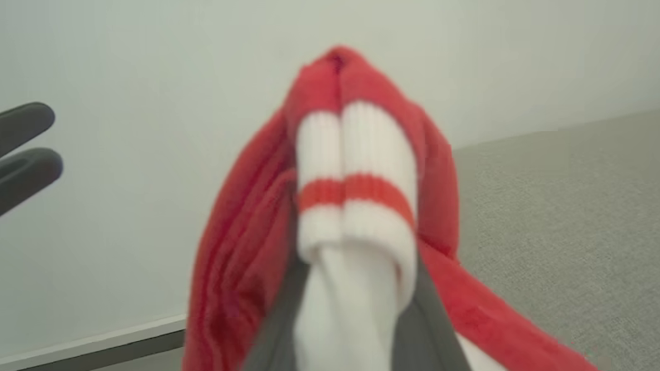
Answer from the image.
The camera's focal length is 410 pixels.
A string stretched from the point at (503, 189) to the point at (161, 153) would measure 46.5 cm.
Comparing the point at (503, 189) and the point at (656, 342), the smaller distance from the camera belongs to the point at (656, 342).
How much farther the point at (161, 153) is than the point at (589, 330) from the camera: 35.0 cm.
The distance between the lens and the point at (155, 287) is 69.4 cm.
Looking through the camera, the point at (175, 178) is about 62.1 cm away.
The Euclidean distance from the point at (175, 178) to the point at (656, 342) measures 59.3 cm.
